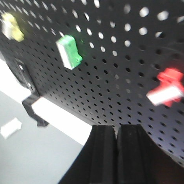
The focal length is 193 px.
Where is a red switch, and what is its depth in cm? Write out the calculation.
Position in the image: (168, 89)
Opposite edges: (151, 102), (183, 74)
Apparent span = √((183 − 151)² + (102 − 74)²) = 43 px
Physical span ≈ 4.4 cm
Depth = focal length × physical span / apparent span = 193 × 4.4 / 43 = 19.7 cm
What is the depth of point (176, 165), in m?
0.076
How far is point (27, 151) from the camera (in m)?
1.459
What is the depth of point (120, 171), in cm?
7.2
